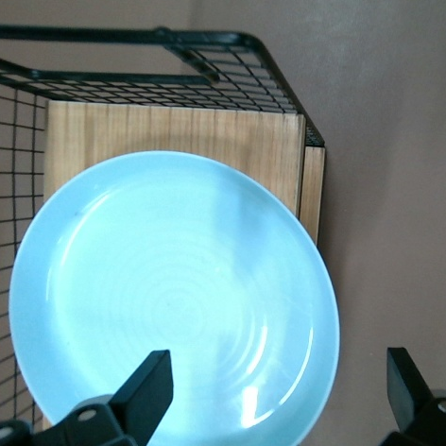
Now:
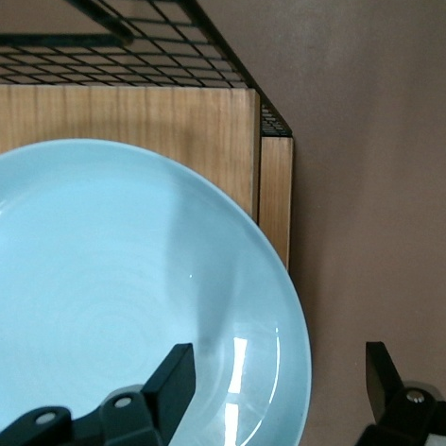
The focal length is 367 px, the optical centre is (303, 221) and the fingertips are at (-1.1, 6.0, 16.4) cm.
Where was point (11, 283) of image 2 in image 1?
[100, 261]
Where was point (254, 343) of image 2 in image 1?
[292, 321]
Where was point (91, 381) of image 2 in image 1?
[157, 343]
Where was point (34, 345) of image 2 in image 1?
[114, 312]
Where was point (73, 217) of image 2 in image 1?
[151, 211]
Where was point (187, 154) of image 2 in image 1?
[245, 165]
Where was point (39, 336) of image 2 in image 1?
[118, 305]
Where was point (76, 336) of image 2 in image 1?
[147, 307]
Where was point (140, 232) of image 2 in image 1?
[203, 226]
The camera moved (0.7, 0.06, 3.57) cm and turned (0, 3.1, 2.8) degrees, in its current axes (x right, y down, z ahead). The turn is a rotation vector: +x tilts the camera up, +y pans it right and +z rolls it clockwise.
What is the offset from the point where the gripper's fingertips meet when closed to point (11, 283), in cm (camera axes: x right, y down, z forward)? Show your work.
Same point in image 1: (100, 261)
Lens distortion: small
Without the rotation = (100, 261) rotated by (0, -3.1, -2.8) degrees = (76, 273)
Parallax in x = 76 - 11 = 65 px
Pixels from centre = 76 - 303 = -227 px
Depth = (focal length × move right - pixels from centre × move ahead) / parallax = (367 × 0.7 - (-227) × 3.57) / 65 = (256.9 - (-810.39)) / 65 = 1067.29 / 65 = 16.4 cm
Right of the camera ≈ -13.2 cm
Down from the camera ≈ 2.8 cm
Offset = (right, down, depth) - fingertips = (-13.2, 2.8, 16.4) - (-1.1, 6.0, 16.4) = (-12.1, -3.2, 0.0) cm
Would the fingertips close on that exact spot? no
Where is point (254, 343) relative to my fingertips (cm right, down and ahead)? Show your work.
Same point in image 1: (292, 321)
Lens distortion: small
Without the rotation = (292, 321) rotated by (0, -3.1, -2.8) degrees = (277, 322)
Parallax in x = 277 - 254 = 23 px
Pixels from centre = 277 - 303 = -26 px
Depth = (focal length × move right - pixels from centre × move ahead) / parallax = (367 × 0.7 - (-26) × 3.57) / 23 = (256.9 - (-92.82)) / 23 = 349.72 / 23 = 15.2 cm
Right of the camera = (x - centre x) × depth / focal length = (254 - 303) × 15.2 / 367 = -2.0 cm
Down from the camera = (y - centre y) × depth / focal length = (343 - 221) × 15.2 / 367 = 5.1 cm
Offset = (right, down, depth) - fingertips = (-2.0, 5.1, 15.2) - (-1.1, 6.0, 16.4) = (-0.9, -0.9, -1.2) cm
Would the fingertips close on that exact spot? maybe
